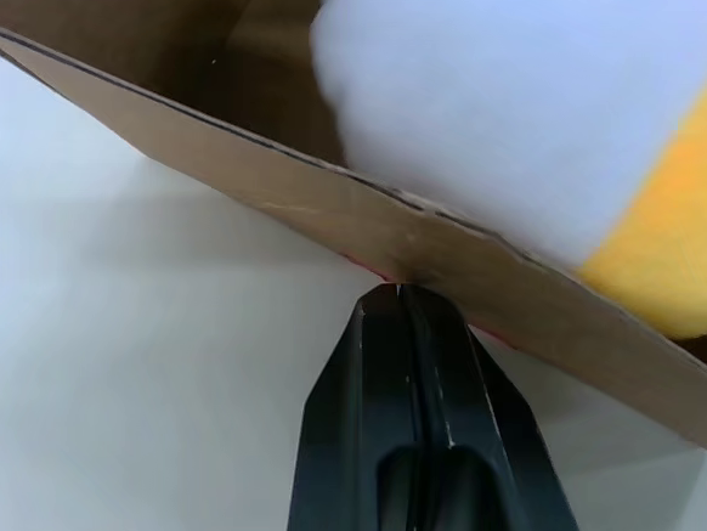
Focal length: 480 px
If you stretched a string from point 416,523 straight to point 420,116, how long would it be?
5.9 cm.
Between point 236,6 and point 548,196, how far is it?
11.0 cm.
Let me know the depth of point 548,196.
6.6 cm.
